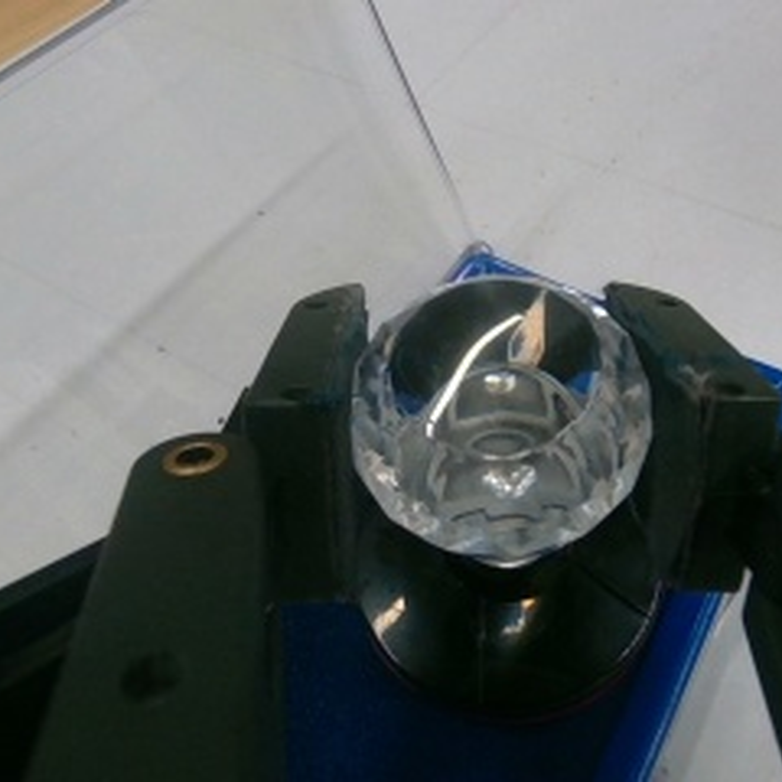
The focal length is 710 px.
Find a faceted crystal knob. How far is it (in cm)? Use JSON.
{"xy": [500, 382], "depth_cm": 8.8}
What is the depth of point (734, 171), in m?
0.21
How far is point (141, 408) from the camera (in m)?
0.17
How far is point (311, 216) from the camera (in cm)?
21.0
